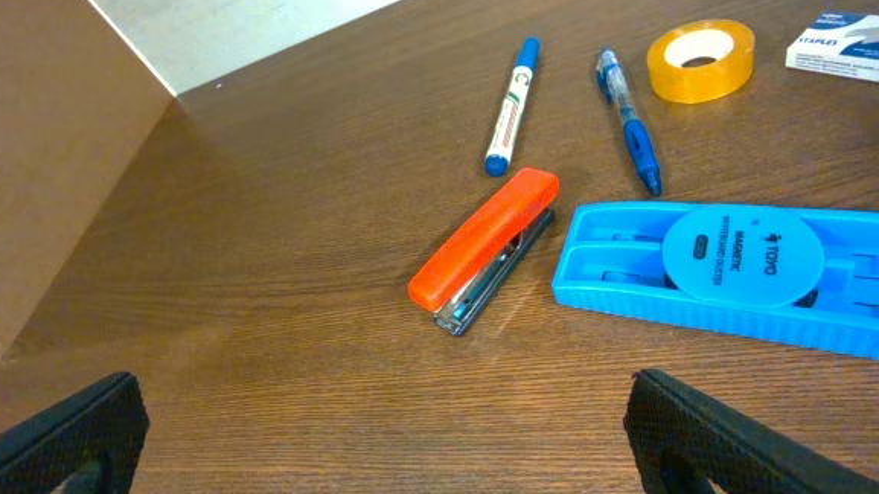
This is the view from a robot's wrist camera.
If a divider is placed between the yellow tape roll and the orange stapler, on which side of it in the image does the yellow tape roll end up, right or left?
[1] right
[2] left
[1] right
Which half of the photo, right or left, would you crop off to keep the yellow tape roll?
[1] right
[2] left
[2] left
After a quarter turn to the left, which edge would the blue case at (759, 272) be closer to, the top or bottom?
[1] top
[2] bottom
[1] top
